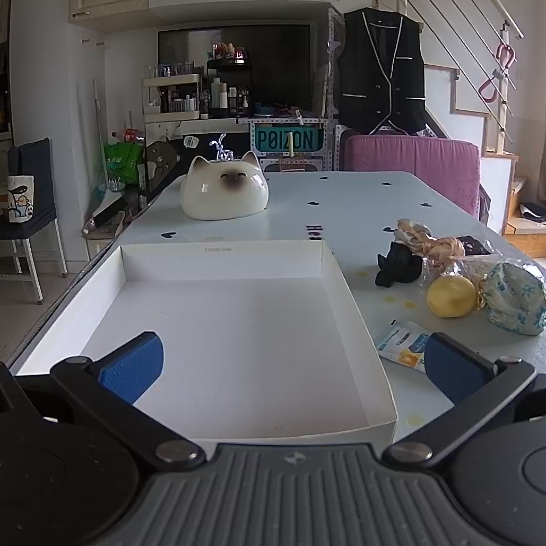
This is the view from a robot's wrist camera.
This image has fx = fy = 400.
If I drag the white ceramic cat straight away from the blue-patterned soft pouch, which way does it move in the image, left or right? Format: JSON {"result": "left"}
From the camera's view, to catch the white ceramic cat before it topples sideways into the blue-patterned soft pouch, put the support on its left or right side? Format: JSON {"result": "right"}
